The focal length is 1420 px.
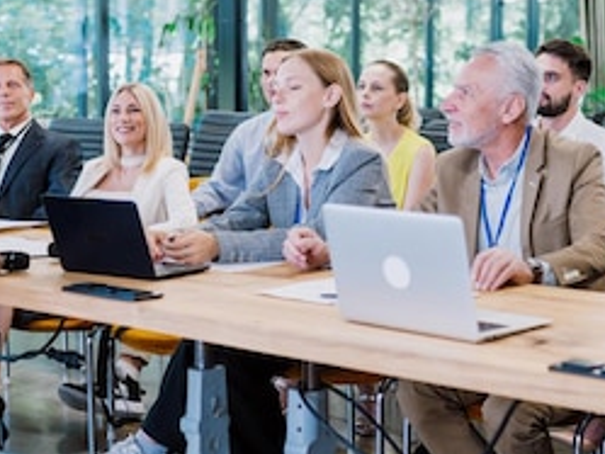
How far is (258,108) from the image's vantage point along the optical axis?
1103cm

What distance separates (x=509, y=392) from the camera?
2220 mm

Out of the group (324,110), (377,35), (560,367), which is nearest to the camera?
(560,367)

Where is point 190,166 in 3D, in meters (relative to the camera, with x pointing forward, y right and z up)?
(8.02, -0.62, 0.34)

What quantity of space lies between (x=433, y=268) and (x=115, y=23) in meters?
10.1

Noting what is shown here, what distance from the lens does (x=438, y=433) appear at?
326 cm

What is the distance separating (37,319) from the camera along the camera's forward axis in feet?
14.7

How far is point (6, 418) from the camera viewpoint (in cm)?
504

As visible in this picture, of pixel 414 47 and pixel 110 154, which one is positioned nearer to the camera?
pixel 110 154

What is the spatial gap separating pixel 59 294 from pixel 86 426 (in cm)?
208

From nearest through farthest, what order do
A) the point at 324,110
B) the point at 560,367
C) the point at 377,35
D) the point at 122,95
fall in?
the point at 560,367
the point at 324,110
the point at 122,95
the point at 377,35

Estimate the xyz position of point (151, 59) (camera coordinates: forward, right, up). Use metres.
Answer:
(12.39, -1.30, 1.45)

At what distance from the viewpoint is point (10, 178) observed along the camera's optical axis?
4.82 m

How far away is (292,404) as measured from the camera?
297 centimetres

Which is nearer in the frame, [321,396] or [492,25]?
[321,396]

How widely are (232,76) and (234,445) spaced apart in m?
6.90

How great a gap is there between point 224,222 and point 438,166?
62 cm

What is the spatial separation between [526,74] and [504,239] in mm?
404

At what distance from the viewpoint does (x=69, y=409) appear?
520 cm

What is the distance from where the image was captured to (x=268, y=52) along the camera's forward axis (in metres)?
6.05

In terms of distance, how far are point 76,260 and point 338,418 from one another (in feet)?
6.60

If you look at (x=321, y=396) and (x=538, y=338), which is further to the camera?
(x=321, y=396)

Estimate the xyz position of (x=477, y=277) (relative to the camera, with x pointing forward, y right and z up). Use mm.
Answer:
(2977, 368, -107)
